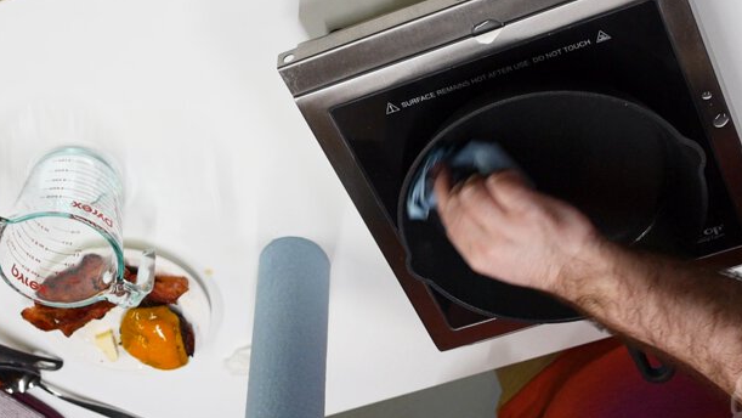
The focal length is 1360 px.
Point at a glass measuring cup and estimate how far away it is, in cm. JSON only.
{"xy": [69, 235], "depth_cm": 118.9}
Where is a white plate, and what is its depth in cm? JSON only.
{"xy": [186, 305], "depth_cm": 131.4}
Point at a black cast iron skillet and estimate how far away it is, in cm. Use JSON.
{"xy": [573, 171], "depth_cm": 110.3}
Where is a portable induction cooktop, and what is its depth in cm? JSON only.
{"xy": [515, 55], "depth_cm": 105.5}
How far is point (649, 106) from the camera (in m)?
1.082
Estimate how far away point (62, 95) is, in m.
1.179
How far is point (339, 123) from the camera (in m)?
1.101
